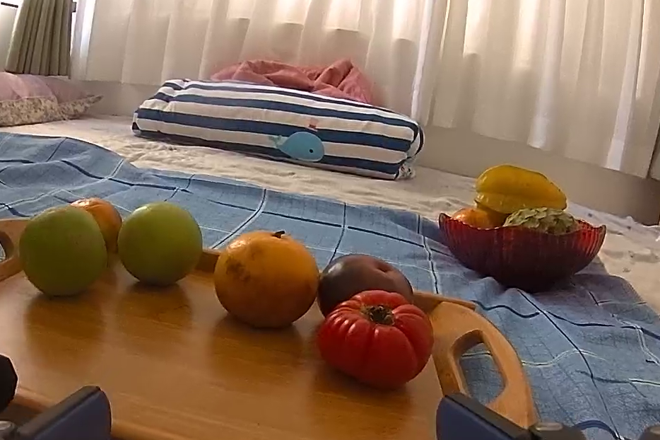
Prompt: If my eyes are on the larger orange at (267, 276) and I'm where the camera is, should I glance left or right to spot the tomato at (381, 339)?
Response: right

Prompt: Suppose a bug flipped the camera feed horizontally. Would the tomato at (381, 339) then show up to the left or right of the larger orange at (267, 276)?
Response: left

